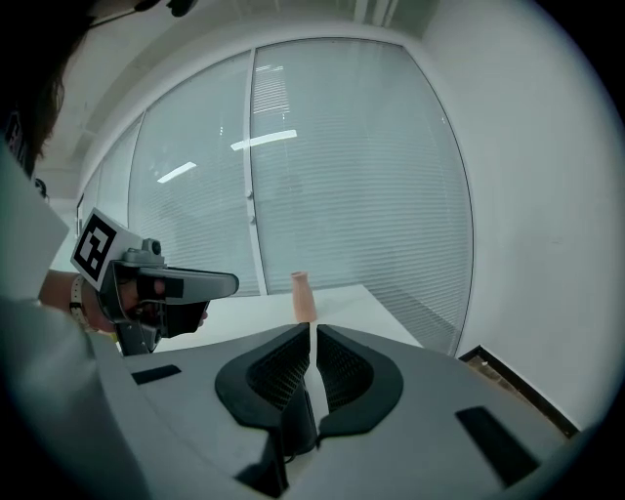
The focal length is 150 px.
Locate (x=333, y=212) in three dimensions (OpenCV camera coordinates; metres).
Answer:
(0.078, -0.150, 0.585)

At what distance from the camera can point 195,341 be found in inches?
11.46

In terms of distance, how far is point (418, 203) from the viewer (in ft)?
1.87

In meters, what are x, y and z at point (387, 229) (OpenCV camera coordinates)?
(0.310, -0.087, 0.587)

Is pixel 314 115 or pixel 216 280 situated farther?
pixel 314 115

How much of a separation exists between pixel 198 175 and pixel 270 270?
60.0cm

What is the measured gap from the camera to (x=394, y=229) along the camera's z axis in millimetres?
586

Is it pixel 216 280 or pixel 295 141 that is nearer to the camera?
pixel 216 280

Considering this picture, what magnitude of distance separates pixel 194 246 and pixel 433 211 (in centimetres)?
115.2

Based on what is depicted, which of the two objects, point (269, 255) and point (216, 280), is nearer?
point (216, 280)

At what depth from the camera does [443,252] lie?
0.59 meters

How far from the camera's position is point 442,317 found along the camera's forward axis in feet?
2.04

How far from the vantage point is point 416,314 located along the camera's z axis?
620 millimetres

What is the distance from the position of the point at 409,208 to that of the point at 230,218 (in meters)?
0.79

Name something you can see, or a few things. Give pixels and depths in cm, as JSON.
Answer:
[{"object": "small orange vase", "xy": [304, 296], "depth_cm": 35.3}]

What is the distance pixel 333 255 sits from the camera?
60.1 centimetres

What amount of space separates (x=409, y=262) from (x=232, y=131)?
40.99 inches

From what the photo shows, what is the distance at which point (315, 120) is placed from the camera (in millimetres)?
544
